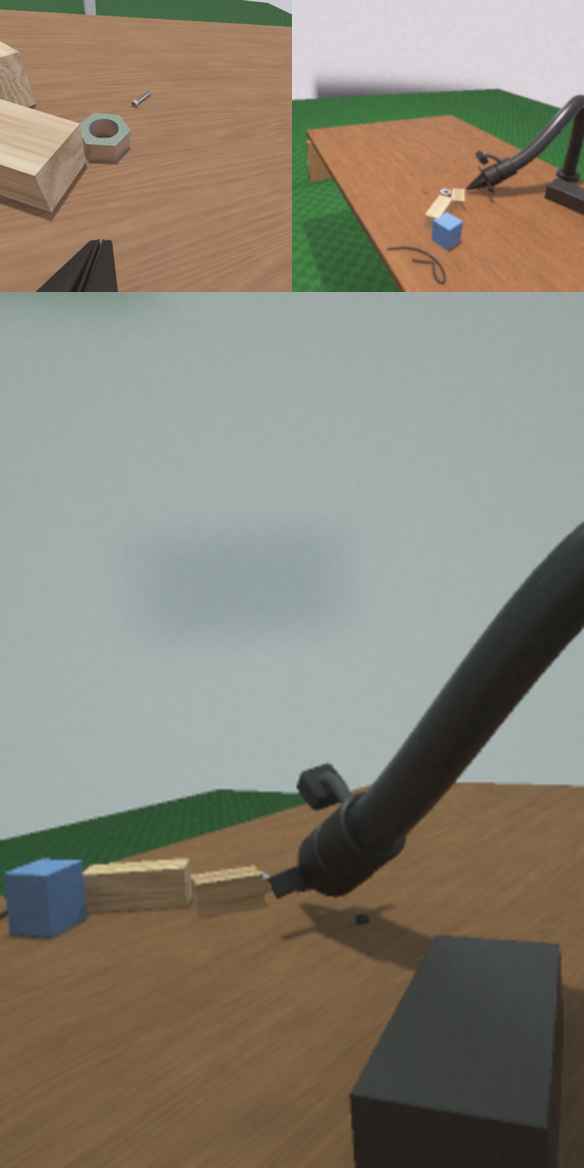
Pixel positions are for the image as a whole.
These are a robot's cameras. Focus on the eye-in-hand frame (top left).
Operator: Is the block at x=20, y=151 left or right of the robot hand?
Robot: left
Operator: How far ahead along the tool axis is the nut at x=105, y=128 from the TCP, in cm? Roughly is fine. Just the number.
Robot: 8
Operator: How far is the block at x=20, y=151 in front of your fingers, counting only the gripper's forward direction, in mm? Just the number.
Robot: 16
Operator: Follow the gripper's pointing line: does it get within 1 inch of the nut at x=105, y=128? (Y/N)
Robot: N.
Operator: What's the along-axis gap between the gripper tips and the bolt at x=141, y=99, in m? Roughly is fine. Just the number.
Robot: 0.12
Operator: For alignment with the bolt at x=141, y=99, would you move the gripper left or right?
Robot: right
